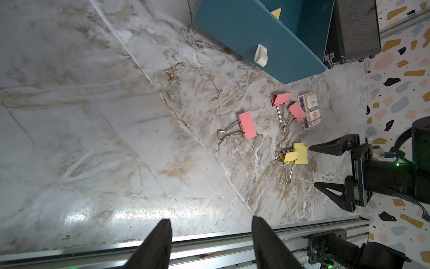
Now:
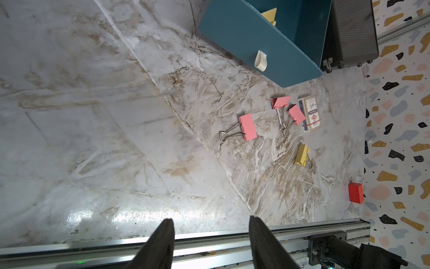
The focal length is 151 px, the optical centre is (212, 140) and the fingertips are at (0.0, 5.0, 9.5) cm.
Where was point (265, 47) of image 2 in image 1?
[266, 40]
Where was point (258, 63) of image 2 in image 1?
[258, 58]
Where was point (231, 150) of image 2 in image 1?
[230, 149]
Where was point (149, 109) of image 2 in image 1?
[143, 107]
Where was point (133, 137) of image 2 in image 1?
[127, 137]
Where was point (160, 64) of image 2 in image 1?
[155, 59]
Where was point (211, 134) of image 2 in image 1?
[209, 133]
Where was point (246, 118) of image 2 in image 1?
[245, 116]
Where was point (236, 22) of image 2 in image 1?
[235, 13]
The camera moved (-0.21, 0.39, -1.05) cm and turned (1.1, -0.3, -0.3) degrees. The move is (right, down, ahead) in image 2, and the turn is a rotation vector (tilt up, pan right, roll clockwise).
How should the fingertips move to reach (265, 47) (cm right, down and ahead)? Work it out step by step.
Same point in image 1: (266, 40)
Lens distortion: small
With the camera's turn undone = (266, 40) rotated by (-1.1, 0.3, 0.3) degrees = (267, 44)
Parallax in y = 44 - 47 = -3 px, too small to triangulate
Estimated depth ≈ 20.2 cm
Right of the camera ≈ 7.1 cm
Down from the camera ≈ -11.6 cm
Offset = (right, down, depth) - fingertips = (7.1, -11.6, 20.2) - (0.0, 5.0, 9.5) = (7.1, -16.6, 10.7) cm
Would closing now pinch that exact spot? no
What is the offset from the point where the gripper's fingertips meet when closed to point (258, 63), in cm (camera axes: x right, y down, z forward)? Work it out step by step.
Same point in image 1: (258, 58)
Lens distortion: small
With the camera's turn undone = (258, 58) rotated by (-1.1, 0.3, 0.3) degrees = (259, 62)
Parallax in x = 259 - 258 = 1 px, too small to triangulate
Estimated depth ≈ 20.7 cm
Right of the camera ≈ 6.3 cm
Down from the camera ≈ -9.9 cm
Offset = (right, down, depth) - fingertips = (6.3, -9.9, 20.7) - (0.0, 5.0, 9.5) = (6.3, -14.9, 11.2) cm
Would closing now pinch that exact spot? no
